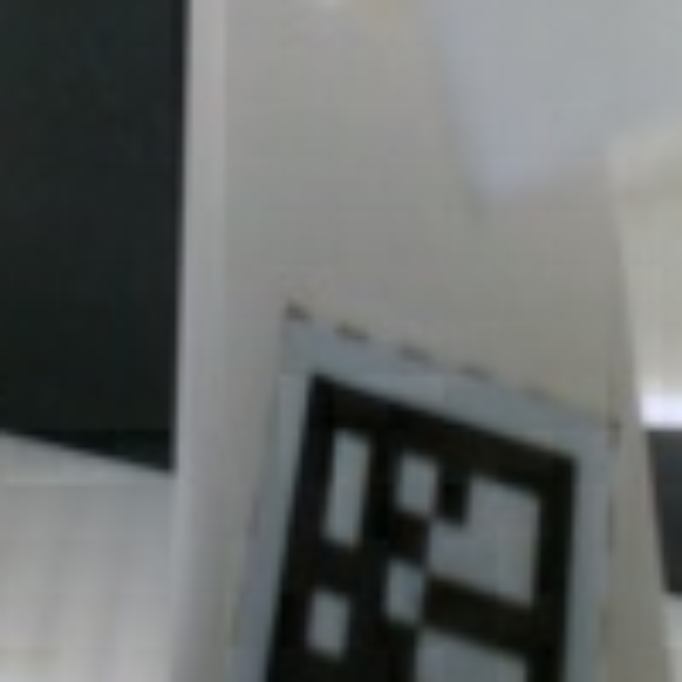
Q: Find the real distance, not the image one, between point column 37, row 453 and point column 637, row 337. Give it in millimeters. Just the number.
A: 106
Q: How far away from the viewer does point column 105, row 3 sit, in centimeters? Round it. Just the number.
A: 15
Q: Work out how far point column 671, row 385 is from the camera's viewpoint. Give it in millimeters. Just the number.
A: 144
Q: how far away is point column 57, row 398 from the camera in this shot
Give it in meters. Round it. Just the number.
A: 0.19
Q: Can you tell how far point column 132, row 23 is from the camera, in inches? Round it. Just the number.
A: 6
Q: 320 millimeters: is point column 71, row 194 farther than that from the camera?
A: no
